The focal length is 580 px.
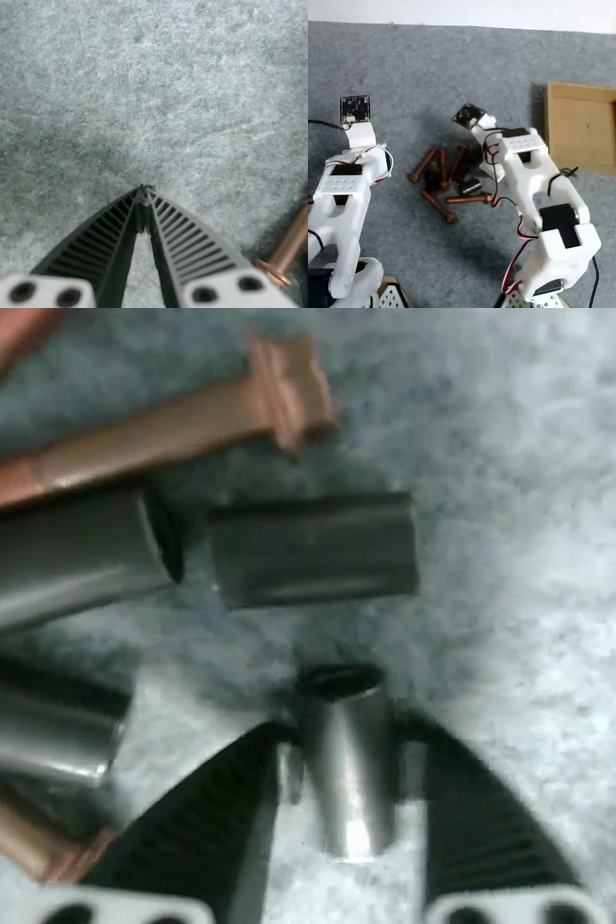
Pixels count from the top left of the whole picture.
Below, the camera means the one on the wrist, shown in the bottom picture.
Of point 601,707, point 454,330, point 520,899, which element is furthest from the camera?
point 601,707

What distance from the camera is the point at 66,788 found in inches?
4.94

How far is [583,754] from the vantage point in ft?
0.401

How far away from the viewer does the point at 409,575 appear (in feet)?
0.320

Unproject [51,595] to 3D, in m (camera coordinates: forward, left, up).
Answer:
(0.097, 0.041, 0.003)

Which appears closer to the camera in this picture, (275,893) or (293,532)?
(293,532)

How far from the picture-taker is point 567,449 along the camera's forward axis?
4.10 inches

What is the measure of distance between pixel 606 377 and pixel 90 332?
0.089 m

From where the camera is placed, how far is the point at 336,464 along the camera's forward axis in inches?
4.18

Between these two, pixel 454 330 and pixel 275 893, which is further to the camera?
pixel 275 893

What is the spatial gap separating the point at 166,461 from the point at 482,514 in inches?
2.25

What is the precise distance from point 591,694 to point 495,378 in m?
0.067

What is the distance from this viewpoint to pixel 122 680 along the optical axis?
119 mm

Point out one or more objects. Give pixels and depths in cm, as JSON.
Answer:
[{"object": "bolt", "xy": [154, 430], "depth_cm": 9.5}, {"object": "upright dark sleeve", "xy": [345, 771], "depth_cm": 10.5}]

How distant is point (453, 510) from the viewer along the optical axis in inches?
4.23

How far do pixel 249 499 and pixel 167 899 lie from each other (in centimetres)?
6.6

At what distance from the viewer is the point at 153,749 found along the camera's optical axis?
0.405 ft

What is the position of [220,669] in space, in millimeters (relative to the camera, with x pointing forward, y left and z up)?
(118, 18, -11)
